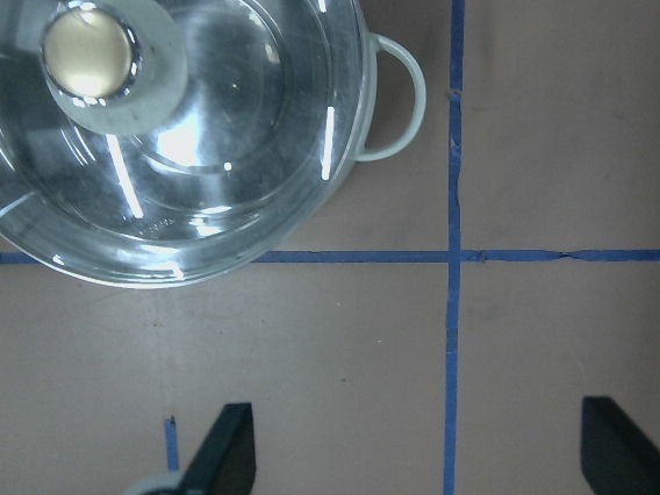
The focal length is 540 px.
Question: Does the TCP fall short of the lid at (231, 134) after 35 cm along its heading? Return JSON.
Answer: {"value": false}

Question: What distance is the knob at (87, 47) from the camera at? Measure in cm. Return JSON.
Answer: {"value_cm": 23.1}

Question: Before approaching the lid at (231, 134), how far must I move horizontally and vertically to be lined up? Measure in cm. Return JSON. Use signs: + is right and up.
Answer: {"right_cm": -11.3, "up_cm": 9.0}

